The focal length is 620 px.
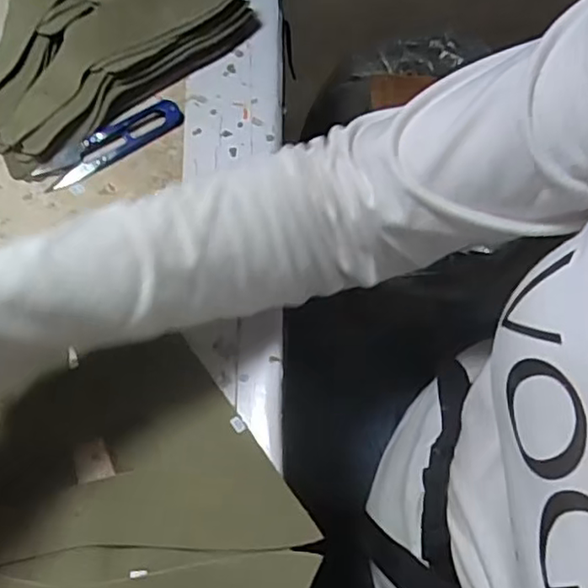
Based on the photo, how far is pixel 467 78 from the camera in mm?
289

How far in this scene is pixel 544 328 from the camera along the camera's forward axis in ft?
0.773

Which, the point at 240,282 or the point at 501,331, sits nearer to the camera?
the point at 501,331

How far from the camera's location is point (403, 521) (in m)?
0.398

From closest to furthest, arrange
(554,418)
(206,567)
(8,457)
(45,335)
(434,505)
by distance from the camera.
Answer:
(554,418)
(45,335)
(206,567)
(8,457)
(434,505)

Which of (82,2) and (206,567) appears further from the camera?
(82,2)

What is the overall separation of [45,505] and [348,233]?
21.1 cm

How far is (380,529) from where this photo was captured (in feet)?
1.371

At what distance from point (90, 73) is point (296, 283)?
0.693 feet

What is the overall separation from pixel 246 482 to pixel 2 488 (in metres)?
0.129

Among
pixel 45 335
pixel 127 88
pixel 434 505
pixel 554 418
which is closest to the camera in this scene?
pixel 554 418

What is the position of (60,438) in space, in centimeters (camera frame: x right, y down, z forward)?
(-12.8, 7.9, 33.6)

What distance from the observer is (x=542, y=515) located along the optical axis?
0.750 ft

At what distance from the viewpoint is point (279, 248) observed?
12.48 inches

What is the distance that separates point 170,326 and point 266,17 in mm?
296

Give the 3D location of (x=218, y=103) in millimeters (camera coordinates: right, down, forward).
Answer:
(-54, -136, 446)

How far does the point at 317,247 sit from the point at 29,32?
0.880 ft

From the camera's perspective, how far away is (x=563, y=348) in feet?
0.740

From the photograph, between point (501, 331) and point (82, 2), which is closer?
point (501, 331)

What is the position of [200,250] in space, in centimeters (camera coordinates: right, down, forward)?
(-4.3, -2.0, 28.9)

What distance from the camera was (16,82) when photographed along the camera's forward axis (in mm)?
423

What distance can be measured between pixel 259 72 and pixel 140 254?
0.796 feet

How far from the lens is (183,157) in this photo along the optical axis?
1.404 ft
